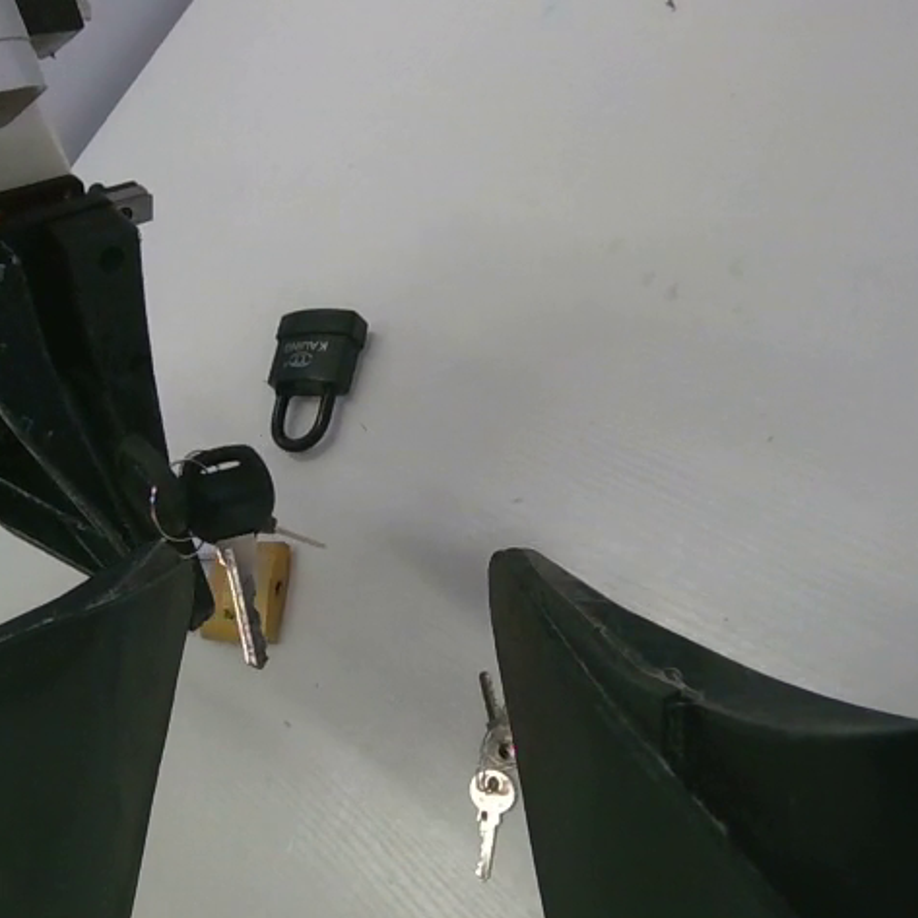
The black padlock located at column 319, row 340 would vanish from the frame earliest under a pan in which direction, left or right?
right

If the key located at column 491, row 785 were nudged slightly to the left in the image, would the gap between it and the black padlock in the photo shrink?
yes

Taking the key located at column 491, row 785 as zero, is the gripper's sideways error toward the camera's left or right?
left

